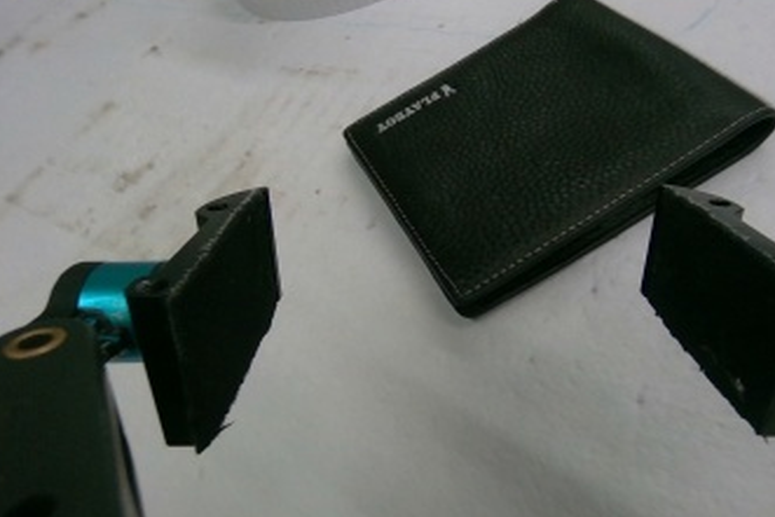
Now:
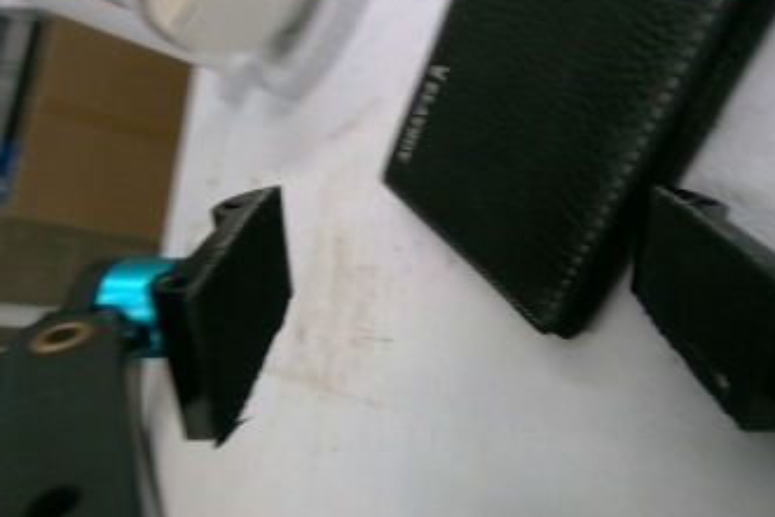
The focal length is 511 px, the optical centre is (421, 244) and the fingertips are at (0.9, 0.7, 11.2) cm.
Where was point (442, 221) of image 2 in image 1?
[399, 193]
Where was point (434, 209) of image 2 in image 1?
[395, 180]
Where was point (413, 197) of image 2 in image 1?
[374, 161]
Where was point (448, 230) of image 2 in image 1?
[402, 202]
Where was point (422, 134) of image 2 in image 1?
[407, 119]
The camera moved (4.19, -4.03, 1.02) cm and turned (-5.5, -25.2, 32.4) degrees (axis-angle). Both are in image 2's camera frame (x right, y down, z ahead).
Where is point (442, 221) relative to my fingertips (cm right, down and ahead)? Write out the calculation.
Match in image 1: (399, 193)
Lens distortion: small
Corrected for the turn = (399, 193) rotated by (5.5, 25.2, -32.4) degrees = (581, 95)
Shift in x = 581 - 442 = 139 px
Pixels from centre = 581 - 421 = 160 px
Depth = (focal length * move right - pixels from centre * move ahead) / shift = (511 * 4.19 - 160 * 1.02) / 139 = (2141.09 - 163.2) / 139 = 1977.89 / 139 = 14.2 cm
Right of the camera = (x - centre x) * depth / focal length = (442 - 421) * 14.2 / 511 = 0.6 cm
Down from the camera = (y - centre y) * depth / focal length = (221 - 244) * 14.2 / 511 = -0.6 cm
Offset = (right, down, depth) - fingertips = (0.6, -0.6, 14.2) - (0.9, 0.7, 11.2) = (-0.3, -1.3, 3.0) cm
If I closed now, would that point be between the fingertips? no
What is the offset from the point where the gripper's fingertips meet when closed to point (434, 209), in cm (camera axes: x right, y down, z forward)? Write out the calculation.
Match in image 1: (395, 180)
Lens distortion: small
Corrected for the turn = (395, 180) rotated by (5.5, 25.2, -32.4) degrees = (570, 86)
Shift in x = 570 - 434 = 136 px
Pixels from centre = 570 - 421 = 149 px
Depth = (focal length * move right - pixels from centre * move ahead) / shift = (511 * 4.19 - 149 * 1.02) / 136 = (2141.09 - 151.98) / 136 = 1989.11 / 136 = 14.6 cm
Right of the camera = (x - centre x) * depth / focal length = (434 - 421) * 14.6 / 511 = 0.4 cm
Down from the camera = (y - centre y) * depth / focal length = (209 - 244) * 14.6 / 511 = -1.0 cm
Offset = (right, down, depth) - fingertips = (0.4, -1.0, 14.6) - (0.9, 0.7, 11.2) = (-0.5, -1.7, 3.4) cm
If I closed now, would that point be between the fingertips? no
